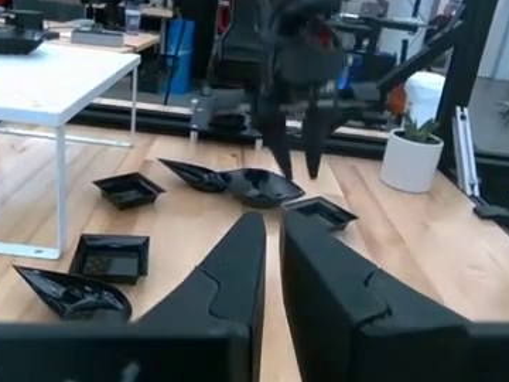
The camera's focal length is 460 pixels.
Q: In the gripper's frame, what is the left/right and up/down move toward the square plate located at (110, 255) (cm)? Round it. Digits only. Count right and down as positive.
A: [-12, +16]
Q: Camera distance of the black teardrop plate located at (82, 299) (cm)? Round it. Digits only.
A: 33
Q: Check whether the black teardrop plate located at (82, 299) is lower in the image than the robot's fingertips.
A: yes
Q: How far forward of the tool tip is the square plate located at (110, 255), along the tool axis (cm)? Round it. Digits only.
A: 25
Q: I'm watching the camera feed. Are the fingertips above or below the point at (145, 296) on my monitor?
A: above
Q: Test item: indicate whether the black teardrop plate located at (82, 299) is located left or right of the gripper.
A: left
